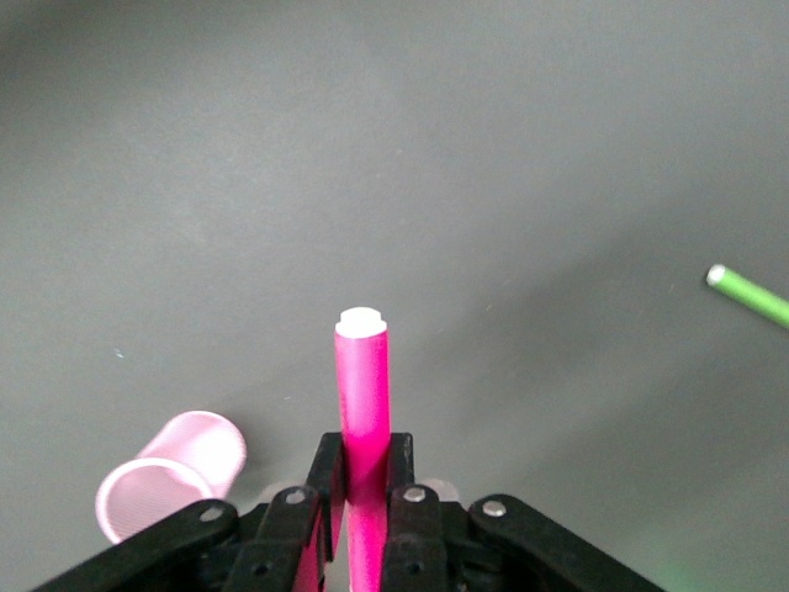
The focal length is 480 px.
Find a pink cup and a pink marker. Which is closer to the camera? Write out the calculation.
Pink cup: pixel (190, 463), depth ≈ 38.2 cm
Pink marker: pixel (360, 338), depth ≈ 13.7 cm
Compare the depths: 13.7 < 38.2
Answer: pink marker
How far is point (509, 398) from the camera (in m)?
0.467
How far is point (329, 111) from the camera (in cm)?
40.8
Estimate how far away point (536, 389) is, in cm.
46.6
